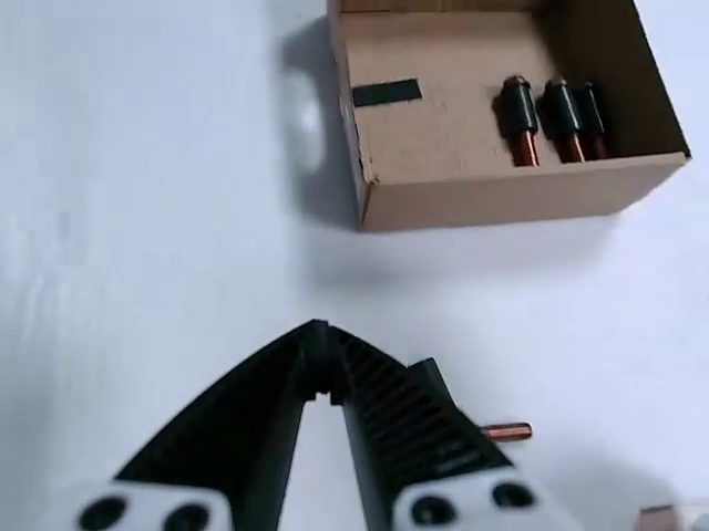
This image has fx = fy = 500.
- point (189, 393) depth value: 28cm
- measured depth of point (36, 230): 31cm
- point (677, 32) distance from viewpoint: 42cm
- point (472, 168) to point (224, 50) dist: 20cm
